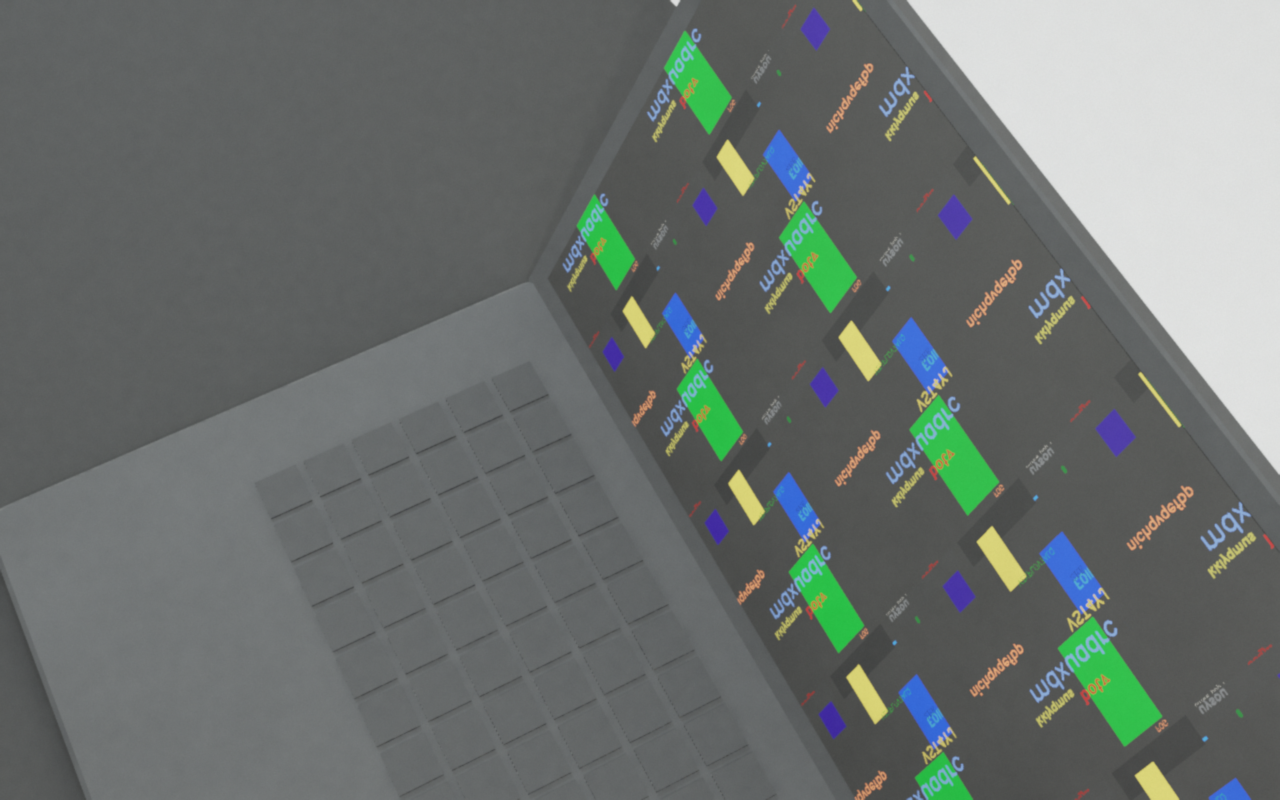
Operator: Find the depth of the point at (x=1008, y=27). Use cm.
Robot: 155.5 cm
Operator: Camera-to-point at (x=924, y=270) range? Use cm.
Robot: 50.1 cm
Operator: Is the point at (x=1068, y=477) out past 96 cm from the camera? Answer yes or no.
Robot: No
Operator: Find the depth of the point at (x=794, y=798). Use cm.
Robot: 56.7 cm
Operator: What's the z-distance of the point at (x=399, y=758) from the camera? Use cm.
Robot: 57.1 cm
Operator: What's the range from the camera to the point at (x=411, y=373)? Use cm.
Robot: 64.4 cm
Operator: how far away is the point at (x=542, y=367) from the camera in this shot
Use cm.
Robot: 64.6 cm
